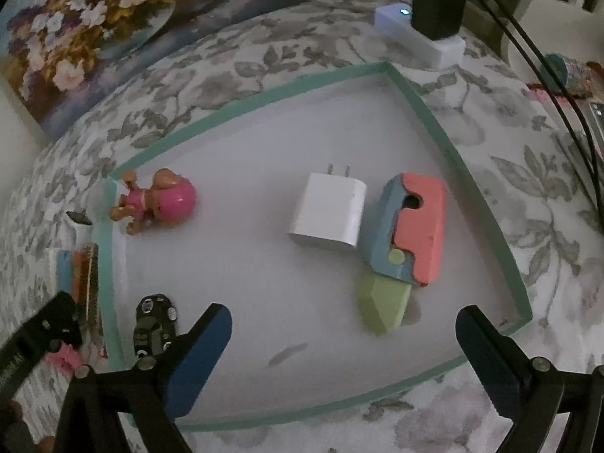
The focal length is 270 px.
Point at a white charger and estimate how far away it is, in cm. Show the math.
Position in the image: (330, 209)
Endpoints: (299, 201), (362, 212)
Apparent size = √((362 − 299)² + (212 − 201)²) = 64 px
Physical size ≈ 3.8 cm
Depth = focal length × physical size / apparent size = 270 × 3.8 / 64 = 16.0 cm
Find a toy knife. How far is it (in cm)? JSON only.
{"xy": [407, 242], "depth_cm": 15.4}
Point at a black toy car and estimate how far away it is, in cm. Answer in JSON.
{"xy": [154, 324], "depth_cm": 14.4}
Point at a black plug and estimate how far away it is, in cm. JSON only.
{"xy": [424, 27], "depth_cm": 21.1}
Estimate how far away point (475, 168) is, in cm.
19.3
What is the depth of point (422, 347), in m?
0.151
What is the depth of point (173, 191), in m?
0.167
